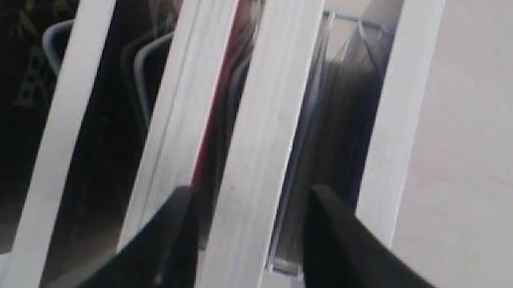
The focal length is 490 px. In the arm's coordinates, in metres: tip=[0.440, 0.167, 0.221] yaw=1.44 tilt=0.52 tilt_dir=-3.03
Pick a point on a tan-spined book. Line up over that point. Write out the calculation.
Tan-spined book: at (273, 123)
Going straight down, the gripper lands at: (262, 213)
Offset right in the picture ≈ 0.004 m
Offset up in the picture ≈ 0.026 m
Picture right, in the arm's axes = (cos(yaw), sin(yaw)) = (cos(1.44), sin(1.44)) = (0.130, 0.991)
Picture up, in the arm's axes = (-sin(yaw), cos(yaw)) = (-0.991, 0.130)
Move = offset right · picture right + offset up · picture up = 0.004 · (0.130, 0.991) + 0.026 · (-0.991, 0.130) = (-0.025, 0.007) m
New position = tip + move = (0.440, 0.167) + (-0.025, 0.007) = (0.415, 0.174) m
Distance to move = √((-0.025)² + 0.007²) = 0.026 m
Already lined up (within 0.02 m)? 0.026 ≥ 0.02, so no
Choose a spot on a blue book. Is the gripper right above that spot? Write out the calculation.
Blue book: at (410, 72)
Going straight down, the gripper lands at: (262, 213)
Offset right in the picture ≈ 0.043 m
Offset up in the picture ≈ 0.041 m
Picture right, in the arm's axes = (cos(yaw), sin(yaw)) = (cos(1.44), sin(1.44)) = (0.130, 0.991)
Picture up, in the arm's axes = (-sin(yaw), cos(yaw)) = (-0.991, 0.130)
Move = offset right · picture right + offset up · picture up = 0.043 · (0.130, 0.991) + 0.041 · (-0.991, 0.130) = (-0.035, 0.048) m
New position = tip + move = (0.440, 0.167) + (-0.035, 0.048) = (0.405, 0.215) m
Distance to move = √((-0.035)² + 0.048²) = 0.059 m
Lined up (within 0.02 m)? 0.059 ≥ 0.02, so no
